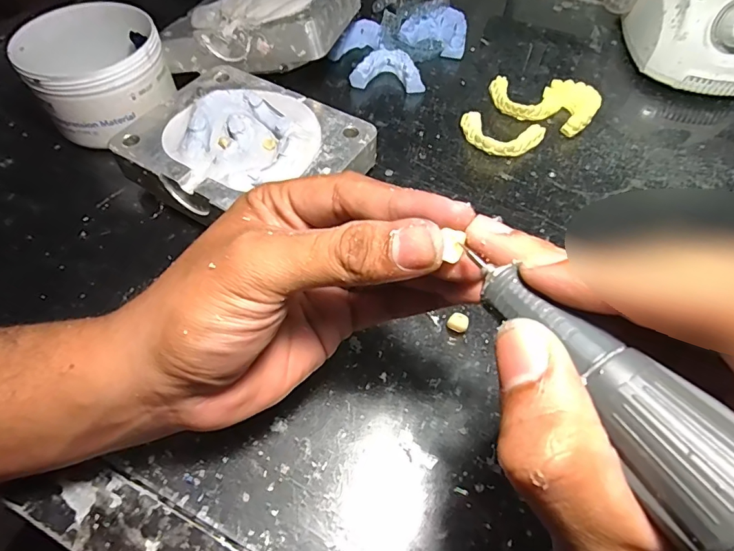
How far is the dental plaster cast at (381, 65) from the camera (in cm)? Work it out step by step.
Opposite edges: (348, 78), (424, 85)
Physical span ≈ 6.5 cm
Span in pixels = √((424 − 348)² + (85 − 78)²) = 76 px
Focal length ≈ 460 px
Depth = focal length × physical span ÷ span in pixels = 460 × 6.5 ÷ 76 = 39.3 cm
